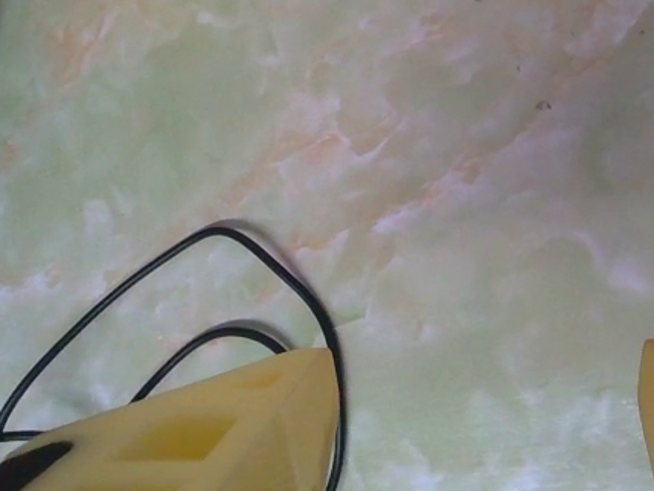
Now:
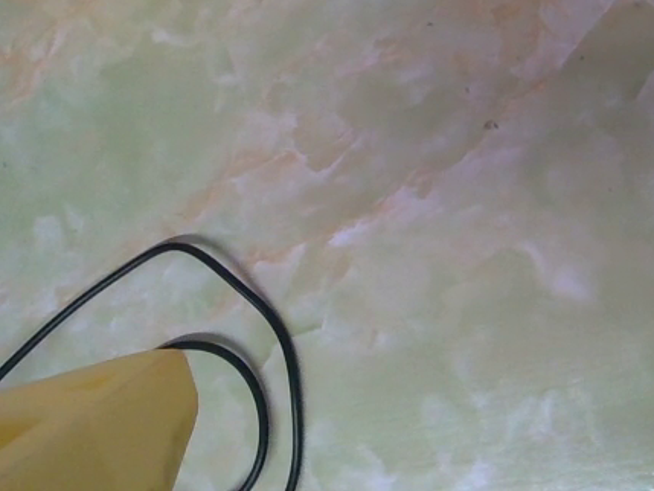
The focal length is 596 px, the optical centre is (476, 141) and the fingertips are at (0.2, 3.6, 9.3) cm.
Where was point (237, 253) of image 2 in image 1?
[280, 239]
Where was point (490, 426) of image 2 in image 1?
[541, 426]
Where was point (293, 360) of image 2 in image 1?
[336, 351]
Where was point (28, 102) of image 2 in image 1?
[78, 87]
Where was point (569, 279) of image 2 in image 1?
[628, 271]
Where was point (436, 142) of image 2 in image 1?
[485, 124]
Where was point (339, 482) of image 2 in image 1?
[382, 479]
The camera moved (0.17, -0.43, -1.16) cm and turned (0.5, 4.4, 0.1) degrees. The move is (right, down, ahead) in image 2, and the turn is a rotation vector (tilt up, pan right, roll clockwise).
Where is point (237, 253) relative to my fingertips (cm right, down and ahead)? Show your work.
Match in image 1: (280, 239)
Lens distortion: small
Without the rotation = (280, 239) rotated by (-0.5, -4.4, -0.1) degrees = (228, 248)
Parallax in x = 228 − 237 = -9 px, too small to triangulate
Depth ≈ 21.1 cm
Right of the camera = (x − centre x) × depth / focal length = (237 − 476) × 21.1 / 596 = -8.5 cm
Down from the camera = (y − centre y) × depth / focal length = (253 − 141) × 21.1 / 596 = 4.0 cm
Offset = (right, down, depth) − fingertips = (-8.5, 4.0, 21.1) − (0.2, 3.6, 9.3) = (-8.7, 0.4, 11.8) cm
Between the fingers? no
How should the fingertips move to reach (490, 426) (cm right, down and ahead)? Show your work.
Match in image 1: (541, 426)
Lens distortion: small
Without the rotation = (541, 426) rotated by (-0.5, -4.4, -0.1) degrees = (496, 431)
Parallax in x = 496 − 490 = 6 px, too small to triangulate
Depth ≈ 18.6 cm
Right of the camera = (x − centre x) × depth / focal length = (490 − 476) × 18.6 / 596 = 0.4 cm
Down from the camera = (y − centre y) × depth / focal length = (426 − 141) × 18.6 / 596 = 8.9 cm
Offset = (right, down, depth) − fingertips = (0.4, 8.9, 18.6) − (0.2, 3.6, 9.3) = (0.2, 5.3, 9.3) cm
Between the fingers? no
